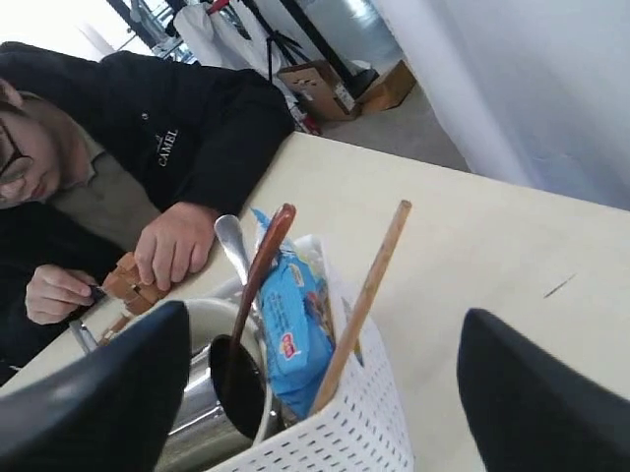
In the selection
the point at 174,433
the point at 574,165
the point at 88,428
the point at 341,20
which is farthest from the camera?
the point at 341,20

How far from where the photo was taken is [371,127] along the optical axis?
90.88 inches

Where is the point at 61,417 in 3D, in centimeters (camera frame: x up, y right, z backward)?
(-2.7, -3.4, -6.6)

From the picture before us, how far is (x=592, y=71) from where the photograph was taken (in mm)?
577

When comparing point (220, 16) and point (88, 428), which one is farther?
point (220, 16)

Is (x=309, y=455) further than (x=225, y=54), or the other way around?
(x=225, y=54)

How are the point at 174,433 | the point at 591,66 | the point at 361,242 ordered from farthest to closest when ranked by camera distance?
the point at 591,66 > the point at 361,242 > the point at 174,433

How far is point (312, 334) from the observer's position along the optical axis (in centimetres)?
22.5

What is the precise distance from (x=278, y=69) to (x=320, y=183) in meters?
2.267

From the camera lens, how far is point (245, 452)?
225mm

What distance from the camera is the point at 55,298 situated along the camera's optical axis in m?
0.644

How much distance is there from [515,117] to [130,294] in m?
0.611

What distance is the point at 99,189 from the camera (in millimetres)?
776

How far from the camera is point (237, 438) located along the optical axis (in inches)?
10.40

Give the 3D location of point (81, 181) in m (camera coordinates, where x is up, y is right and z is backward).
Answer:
(0.053, -0.358, -0.751)

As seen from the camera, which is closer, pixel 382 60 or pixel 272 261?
pixel 272 261

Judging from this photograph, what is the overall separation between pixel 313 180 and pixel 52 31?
10.142 feet

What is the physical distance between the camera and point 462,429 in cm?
27.0

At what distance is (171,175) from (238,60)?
213.7 cm

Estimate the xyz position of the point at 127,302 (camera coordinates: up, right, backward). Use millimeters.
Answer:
(-107, -232, -606)

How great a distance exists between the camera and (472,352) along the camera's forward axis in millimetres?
110

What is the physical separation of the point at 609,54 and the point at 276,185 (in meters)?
0.424

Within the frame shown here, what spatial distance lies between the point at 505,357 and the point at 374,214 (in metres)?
0.377
